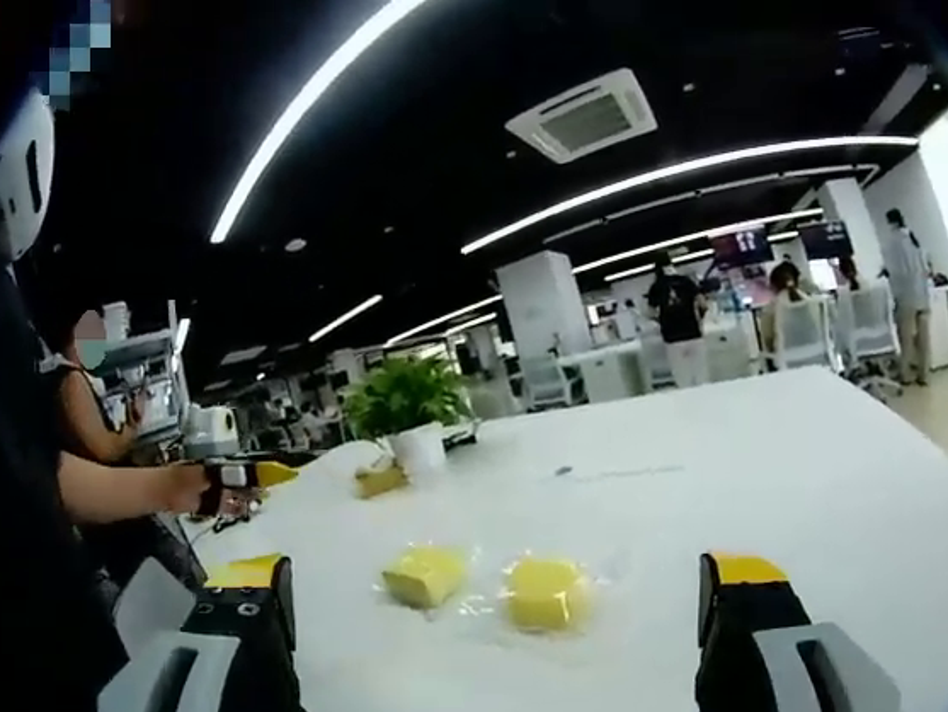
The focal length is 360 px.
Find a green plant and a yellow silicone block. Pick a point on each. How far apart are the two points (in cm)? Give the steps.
Green plant: at (411, 392), depth ≈ 91.9 cm
Yellow silicone block: at (547, 588), depth ≈ 29.7 cm
Offset across the image ≈ 32.9 cm
Depth offset = 91.9 - 29.7 = 62.2 cm
Distance = √(offset across the image² + depth offset²) = √(32.9² + 62.2²) = 70.4 cm
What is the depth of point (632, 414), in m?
0.94
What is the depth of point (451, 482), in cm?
81.8
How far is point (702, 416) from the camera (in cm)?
73.2
